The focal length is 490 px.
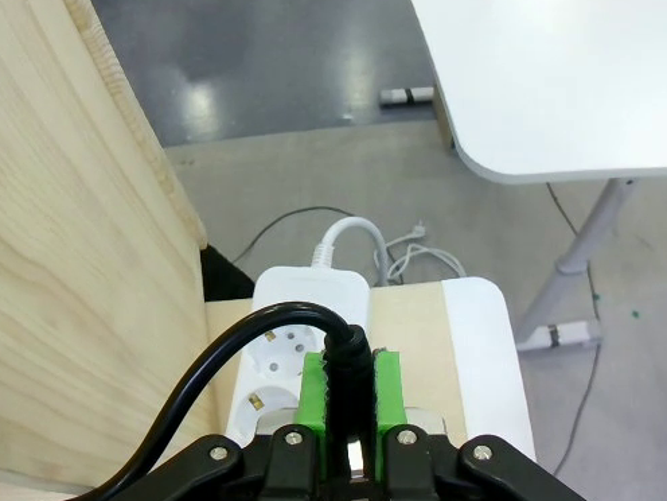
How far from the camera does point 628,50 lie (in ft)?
1.774

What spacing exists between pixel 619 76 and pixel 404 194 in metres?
1.030

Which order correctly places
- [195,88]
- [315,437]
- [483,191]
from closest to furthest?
1. [315,437]
2. [483,191]
3. [195,88]

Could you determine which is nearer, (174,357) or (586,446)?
(174,357)

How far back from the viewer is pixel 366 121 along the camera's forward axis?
170.8cm

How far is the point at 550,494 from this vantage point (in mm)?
78

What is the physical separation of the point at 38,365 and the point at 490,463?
4.90 inches

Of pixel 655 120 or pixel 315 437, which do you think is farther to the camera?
pixel 655 120

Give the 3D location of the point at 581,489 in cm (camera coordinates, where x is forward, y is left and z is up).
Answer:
(102.7, -63.3, -60.8)

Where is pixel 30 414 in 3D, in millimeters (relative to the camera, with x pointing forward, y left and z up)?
(113, 85, -46)

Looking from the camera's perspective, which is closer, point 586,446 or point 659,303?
point 586,446

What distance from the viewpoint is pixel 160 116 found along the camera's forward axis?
1829mm

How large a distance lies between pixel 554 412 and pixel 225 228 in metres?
1.117

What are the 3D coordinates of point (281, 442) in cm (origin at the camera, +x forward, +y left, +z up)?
(9.8, 1.1, -4.1)

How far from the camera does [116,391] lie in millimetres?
172

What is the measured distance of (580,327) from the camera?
3.951 feet

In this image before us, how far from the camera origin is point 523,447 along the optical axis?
0.851 ft

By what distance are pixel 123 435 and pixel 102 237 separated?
0.268 ft

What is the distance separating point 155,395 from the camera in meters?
0.209

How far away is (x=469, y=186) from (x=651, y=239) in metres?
0.648

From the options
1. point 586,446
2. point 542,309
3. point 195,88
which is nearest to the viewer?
point 542,309

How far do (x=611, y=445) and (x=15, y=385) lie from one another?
1354mm

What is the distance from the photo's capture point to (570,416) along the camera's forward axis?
1.128 metres
